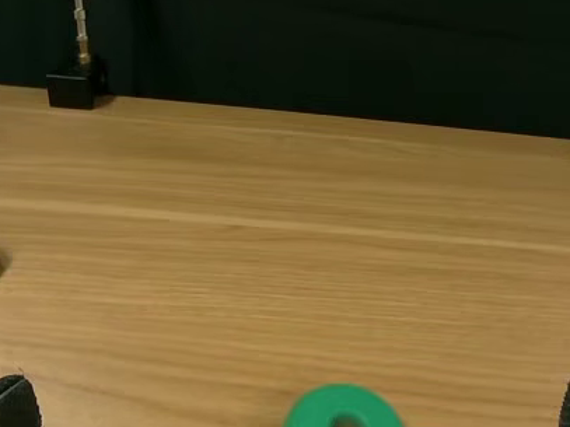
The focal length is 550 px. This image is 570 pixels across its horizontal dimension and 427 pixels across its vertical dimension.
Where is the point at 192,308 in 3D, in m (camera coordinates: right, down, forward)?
(-0.056, 0.058, 0.334)

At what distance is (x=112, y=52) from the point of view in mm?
699

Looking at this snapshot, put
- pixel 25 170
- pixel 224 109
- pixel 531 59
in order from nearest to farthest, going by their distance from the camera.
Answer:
pixel 25 170 → pixel 224 109 → pixel 531 59

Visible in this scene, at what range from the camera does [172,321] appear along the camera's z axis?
0.32m

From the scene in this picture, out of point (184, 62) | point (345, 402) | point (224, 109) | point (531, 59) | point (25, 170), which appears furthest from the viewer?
point (184, 62)

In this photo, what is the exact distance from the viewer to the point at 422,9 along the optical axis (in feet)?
2.06

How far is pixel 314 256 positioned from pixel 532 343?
151mm

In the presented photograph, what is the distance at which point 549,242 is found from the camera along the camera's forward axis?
1.406ft

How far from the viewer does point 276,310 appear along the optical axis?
1.110ft

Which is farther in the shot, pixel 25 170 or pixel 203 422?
pixel 25 170

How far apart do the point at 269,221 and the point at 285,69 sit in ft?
1.06

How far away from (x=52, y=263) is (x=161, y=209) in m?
0.09

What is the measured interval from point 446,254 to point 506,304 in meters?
0.06

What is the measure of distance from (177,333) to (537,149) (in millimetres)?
453

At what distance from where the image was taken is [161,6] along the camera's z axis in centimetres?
66.3

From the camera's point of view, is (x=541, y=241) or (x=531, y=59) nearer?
(x=541, y=241)

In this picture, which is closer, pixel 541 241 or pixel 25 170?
pixel 541 241

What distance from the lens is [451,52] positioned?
0.65 meters

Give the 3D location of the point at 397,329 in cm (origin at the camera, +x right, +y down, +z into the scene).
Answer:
(6.8, 7.1, 33.2)

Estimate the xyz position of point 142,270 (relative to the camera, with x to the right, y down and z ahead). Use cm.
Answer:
(-9.4, 3.8, 36.0)

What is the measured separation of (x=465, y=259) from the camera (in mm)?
398

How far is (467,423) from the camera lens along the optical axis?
27.7 cm

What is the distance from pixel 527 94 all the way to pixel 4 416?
695 mm
